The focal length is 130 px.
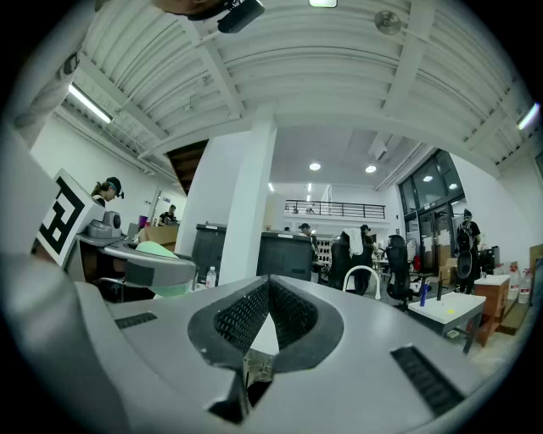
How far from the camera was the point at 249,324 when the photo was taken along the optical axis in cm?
7.3

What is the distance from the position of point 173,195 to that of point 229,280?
412.8cm

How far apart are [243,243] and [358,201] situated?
6.798m

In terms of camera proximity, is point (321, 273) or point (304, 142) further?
point (304, 142)

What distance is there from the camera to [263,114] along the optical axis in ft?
4.117

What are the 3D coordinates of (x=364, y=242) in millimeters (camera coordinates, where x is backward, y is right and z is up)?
(-1221, 1035, -313)

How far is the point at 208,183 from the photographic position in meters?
1.608

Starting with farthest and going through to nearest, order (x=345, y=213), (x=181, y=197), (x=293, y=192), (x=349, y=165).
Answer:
1. (x=293, y=192)
2. (x=345, y=213)
3. (x=349, y=165)
4. (x=181, y=197)

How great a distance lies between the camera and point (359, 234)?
120.2 centimetres

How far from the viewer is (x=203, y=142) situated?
2062 millimetres

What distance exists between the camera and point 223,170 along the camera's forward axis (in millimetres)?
1796

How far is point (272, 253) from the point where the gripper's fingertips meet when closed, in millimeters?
1083

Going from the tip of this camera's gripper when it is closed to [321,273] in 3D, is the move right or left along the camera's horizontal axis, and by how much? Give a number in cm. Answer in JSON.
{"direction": "right", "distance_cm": 66.6}

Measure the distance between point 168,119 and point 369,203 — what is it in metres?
7.959

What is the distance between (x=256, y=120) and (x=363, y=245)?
182.0cm

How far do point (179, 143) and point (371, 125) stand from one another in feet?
9.556

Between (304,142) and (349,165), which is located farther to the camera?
(349,165)

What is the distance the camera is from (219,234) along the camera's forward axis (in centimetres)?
127.2

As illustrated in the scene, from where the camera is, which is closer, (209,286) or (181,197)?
(209,286)

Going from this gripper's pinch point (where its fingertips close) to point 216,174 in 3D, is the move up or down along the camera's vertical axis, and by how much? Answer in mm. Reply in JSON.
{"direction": "up", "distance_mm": 633}

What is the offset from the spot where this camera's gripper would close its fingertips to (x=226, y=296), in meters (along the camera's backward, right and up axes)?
(0.040, -0.020, 0.004)

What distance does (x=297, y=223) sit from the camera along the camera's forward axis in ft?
21.232

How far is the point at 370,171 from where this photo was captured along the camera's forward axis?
501.9cm

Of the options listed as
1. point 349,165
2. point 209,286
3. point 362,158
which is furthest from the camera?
point 349,165

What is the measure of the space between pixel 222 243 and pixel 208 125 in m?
1.620

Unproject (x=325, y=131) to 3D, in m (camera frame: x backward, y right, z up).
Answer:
(-3.866, 1.922, 2.933)

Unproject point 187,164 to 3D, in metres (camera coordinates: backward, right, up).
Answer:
(-2.351, -1.768, 1.082)
